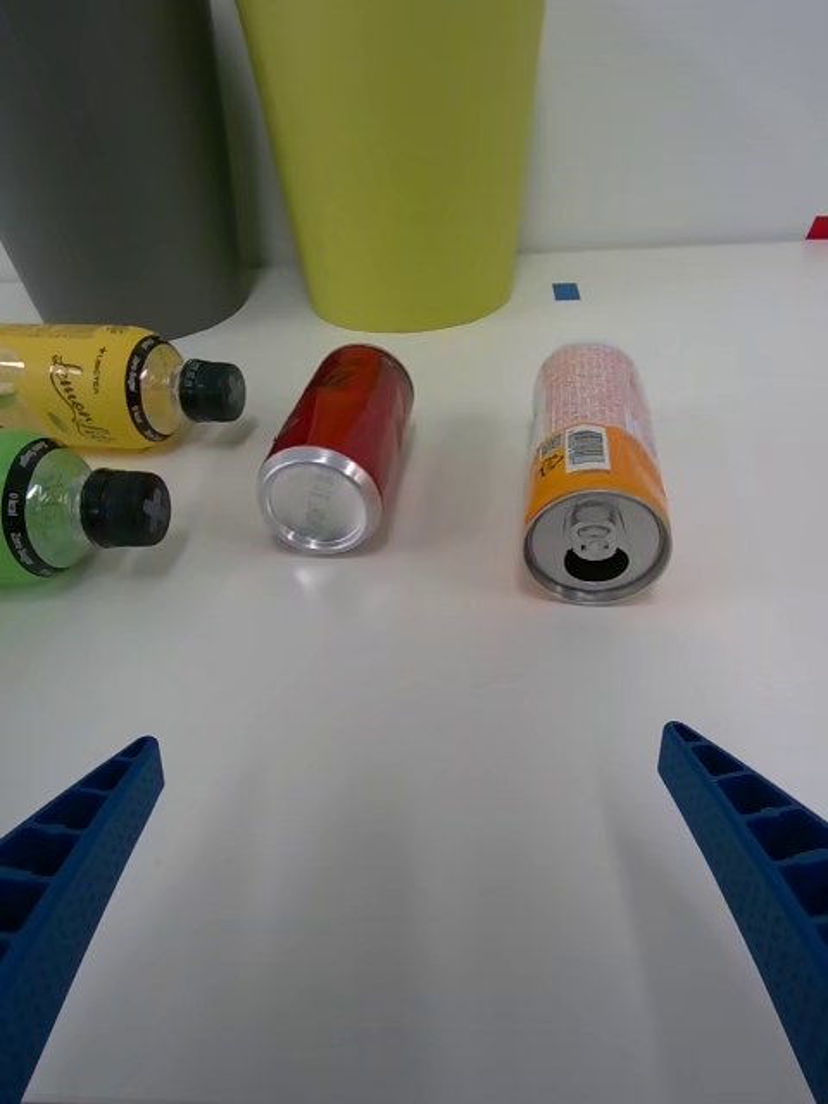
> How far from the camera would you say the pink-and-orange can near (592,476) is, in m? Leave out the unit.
0.23
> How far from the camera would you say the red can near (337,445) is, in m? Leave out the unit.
0.26
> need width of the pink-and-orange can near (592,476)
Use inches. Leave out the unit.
2
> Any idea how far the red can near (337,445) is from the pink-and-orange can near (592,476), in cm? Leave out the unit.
10
